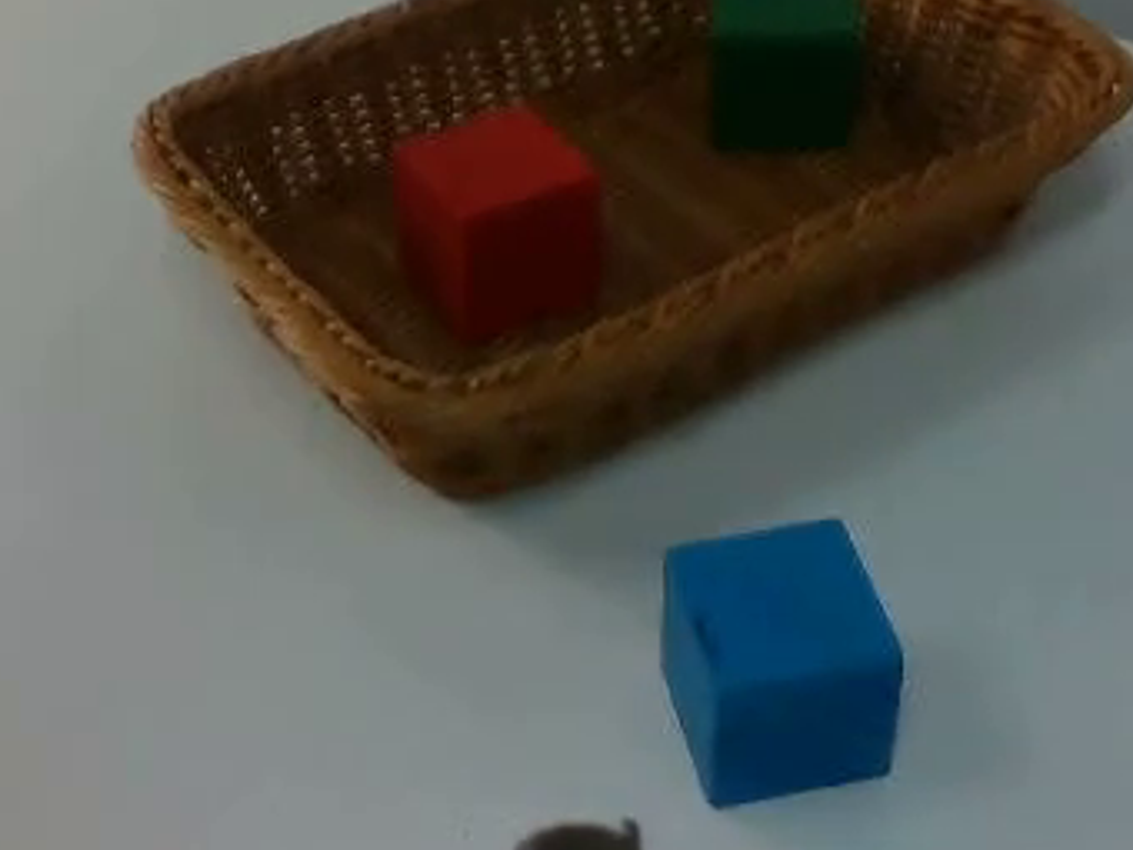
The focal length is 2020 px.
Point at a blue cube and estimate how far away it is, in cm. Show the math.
Position in the image: (781, 658)
Edge pixels: (757, 534), (808, 789)
Apparent span = sqrt((808 - 757)^2 + (789 - 534)^2) = 260 px
Actual span: about 6.7 cm
Depth = focal length * actual span / apparent span = 2020 * 6.7 / 260 = 52.1 cm
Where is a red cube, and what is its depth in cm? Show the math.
Position in the image: (494, 195)
Edge pixels: (467, 121), (534, 321)
Apparent span = sqrt((534 - 467)^2 + (321 - 121)^2) = 211 px
Actual span: about 6.6 cm
Depth = focal length * actual span / apparent span = 2020 * 6.6 / 211 = 63.2 cm
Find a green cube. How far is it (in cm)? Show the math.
Position in the image: (788, 58)
Edge pixels: (711, 53), (861, 53)
Apparent span = 861 - 711 = 150 px
Actual span: about 5.0 cm
Depth = focal length * actual span / apparent span = 2020 * 5.0 / 150 = 67.3 cm
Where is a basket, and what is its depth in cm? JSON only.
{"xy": [818, 245], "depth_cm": 59.2}
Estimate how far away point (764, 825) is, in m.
0.520
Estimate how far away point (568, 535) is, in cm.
59.8
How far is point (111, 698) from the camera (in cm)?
55.9
